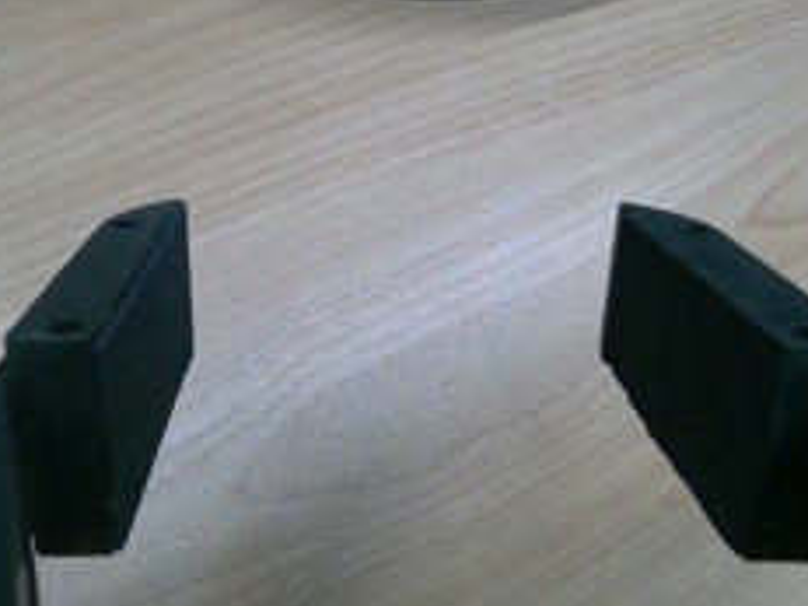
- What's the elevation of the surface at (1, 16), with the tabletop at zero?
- about 0mm
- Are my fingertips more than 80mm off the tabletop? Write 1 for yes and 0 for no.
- 0
